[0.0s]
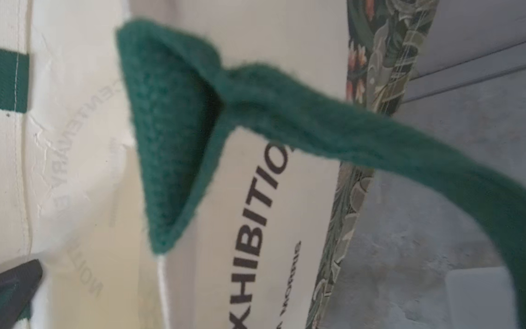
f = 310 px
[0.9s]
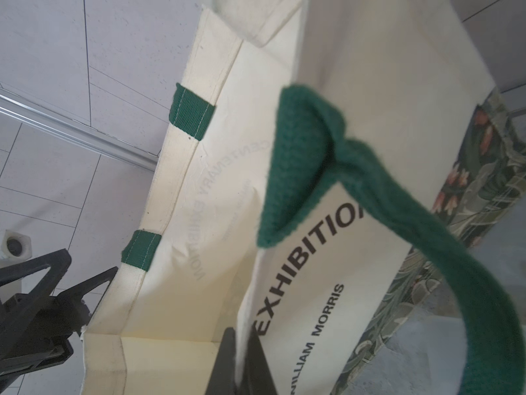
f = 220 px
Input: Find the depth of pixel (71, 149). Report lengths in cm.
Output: 42.8 centimetres
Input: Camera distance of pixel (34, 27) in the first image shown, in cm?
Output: 16.9 centimetres
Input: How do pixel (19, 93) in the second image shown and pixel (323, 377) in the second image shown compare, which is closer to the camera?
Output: Pixel (323, 377) in the second image shown
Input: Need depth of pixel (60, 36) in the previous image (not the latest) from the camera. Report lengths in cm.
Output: 17.7 centimetres
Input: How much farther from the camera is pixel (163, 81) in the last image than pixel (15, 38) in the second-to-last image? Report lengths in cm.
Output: 14.7 centimetres
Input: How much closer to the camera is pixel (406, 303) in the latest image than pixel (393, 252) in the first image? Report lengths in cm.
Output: 14.1 centimetres
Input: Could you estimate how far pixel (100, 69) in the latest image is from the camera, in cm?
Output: 30.7 centimetres
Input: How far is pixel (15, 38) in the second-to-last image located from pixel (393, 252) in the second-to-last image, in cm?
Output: 33.5 centimetres
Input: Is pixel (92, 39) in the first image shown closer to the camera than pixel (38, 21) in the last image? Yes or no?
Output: Yes
